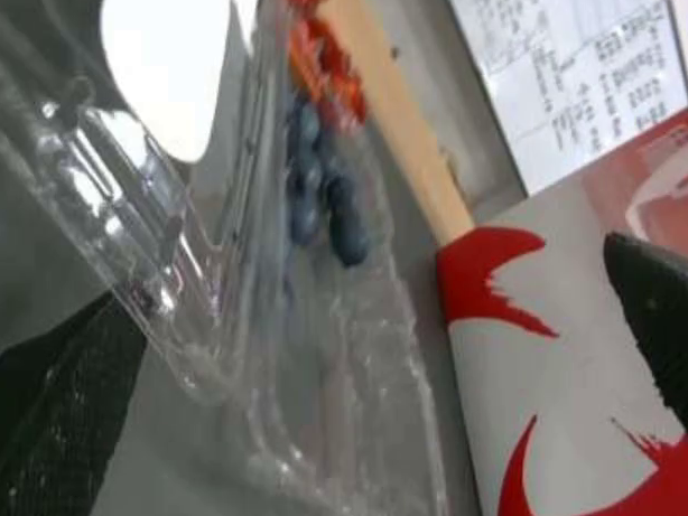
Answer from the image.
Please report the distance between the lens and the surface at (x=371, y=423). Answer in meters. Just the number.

0.261

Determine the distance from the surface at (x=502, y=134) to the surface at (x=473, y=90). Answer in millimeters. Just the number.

278

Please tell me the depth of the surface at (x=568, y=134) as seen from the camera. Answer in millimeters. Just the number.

2822

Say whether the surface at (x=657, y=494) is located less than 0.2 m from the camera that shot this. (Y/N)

N.

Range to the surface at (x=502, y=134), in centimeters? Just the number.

285.0

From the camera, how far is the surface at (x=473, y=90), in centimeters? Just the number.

298.8

